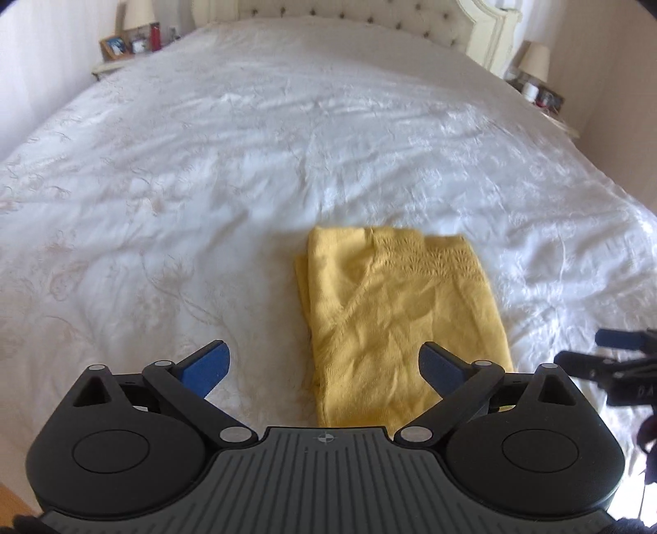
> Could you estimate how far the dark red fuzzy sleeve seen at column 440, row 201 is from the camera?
no dark red fuzzy sleeve in this image
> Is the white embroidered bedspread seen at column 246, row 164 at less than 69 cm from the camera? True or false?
true
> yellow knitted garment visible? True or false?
true
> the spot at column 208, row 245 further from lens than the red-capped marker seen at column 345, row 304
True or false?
not visible
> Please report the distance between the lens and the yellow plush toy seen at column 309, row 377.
no yellow plush toy in view
